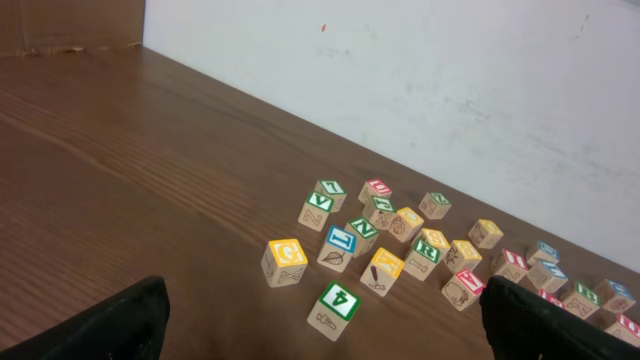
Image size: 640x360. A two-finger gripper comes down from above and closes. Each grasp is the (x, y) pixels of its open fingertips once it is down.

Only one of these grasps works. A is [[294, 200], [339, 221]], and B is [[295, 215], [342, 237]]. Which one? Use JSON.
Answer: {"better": "A", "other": "blocked"}

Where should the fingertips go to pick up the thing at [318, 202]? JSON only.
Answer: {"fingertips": [[301, 199], [339, 217]]}

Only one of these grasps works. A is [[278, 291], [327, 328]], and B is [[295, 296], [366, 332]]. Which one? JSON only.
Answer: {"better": "B", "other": "finger_hits_object"}

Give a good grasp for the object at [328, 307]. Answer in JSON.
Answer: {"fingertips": [[306, 297], [356, 334]]}

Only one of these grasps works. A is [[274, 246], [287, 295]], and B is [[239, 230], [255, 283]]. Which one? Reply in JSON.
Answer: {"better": "A", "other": "slips"}

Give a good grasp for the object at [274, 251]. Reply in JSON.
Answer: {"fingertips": [[248, 254], [287, 297]]}

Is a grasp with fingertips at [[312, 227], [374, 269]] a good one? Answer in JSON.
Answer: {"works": false, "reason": "blocked"}

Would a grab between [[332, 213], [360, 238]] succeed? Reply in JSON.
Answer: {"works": false, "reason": "finger_hits_object"}

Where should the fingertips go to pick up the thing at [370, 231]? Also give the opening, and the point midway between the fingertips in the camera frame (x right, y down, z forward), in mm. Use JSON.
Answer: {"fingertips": [[325, 234], [356, 262]], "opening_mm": 47, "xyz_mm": [20, 74, 357]}

